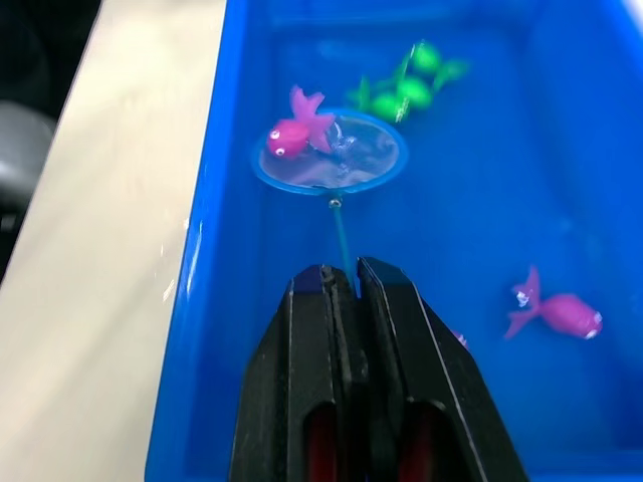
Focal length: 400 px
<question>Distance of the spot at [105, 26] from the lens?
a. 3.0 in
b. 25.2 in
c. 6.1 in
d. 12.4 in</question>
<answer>d.</answer>
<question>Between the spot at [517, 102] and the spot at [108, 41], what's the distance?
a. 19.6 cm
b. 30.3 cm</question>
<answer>b.</answer>
